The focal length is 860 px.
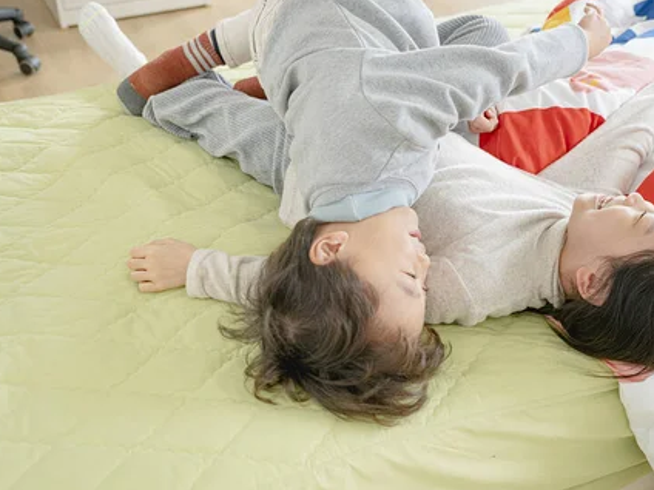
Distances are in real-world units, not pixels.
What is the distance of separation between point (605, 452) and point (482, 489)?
20cm

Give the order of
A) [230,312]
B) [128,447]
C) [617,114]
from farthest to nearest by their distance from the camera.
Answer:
[617,114], [230,312], [128,447]

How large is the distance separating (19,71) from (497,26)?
6.08 feet

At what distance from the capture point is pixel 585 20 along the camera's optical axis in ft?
5.69

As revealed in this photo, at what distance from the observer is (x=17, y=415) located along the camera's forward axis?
1.15 m

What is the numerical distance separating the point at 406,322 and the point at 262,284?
218 mm

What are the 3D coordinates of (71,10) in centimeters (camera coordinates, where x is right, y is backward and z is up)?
(-91, -313, 84)

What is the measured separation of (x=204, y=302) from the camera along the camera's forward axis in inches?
52.6

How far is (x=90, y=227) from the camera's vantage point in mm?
1477

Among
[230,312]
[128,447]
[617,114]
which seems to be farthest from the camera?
[617,114]

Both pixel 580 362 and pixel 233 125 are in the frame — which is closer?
pixel 580 362

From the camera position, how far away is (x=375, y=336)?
1.14 meters

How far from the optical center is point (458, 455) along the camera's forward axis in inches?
45.0

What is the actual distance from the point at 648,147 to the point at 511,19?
76cm

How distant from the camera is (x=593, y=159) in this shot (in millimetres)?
1511

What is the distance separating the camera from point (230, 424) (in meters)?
1.13

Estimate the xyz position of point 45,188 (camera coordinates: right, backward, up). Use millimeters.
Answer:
(-502, -1568, 101)

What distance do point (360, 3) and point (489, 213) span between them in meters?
0.41

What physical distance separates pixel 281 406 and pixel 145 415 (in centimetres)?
18

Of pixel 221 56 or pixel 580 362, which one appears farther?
pixel 221 56

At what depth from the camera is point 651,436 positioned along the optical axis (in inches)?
46.3

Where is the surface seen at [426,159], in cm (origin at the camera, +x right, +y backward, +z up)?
(15, -132, 13)
